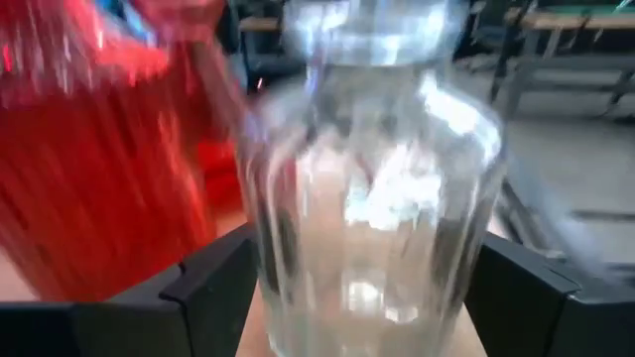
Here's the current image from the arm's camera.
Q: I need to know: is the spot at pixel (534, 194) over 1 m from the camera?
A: yes
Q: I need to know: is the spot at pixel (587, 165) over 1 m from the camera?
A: yes
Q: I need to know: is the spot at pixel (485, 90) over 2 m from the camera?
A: yes
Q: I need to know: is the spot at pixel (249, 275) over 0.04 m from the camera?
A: yes
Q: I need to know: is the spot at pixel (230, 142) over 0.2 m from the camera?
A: no
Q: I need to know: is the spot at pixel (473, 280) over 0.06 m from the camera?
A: yes
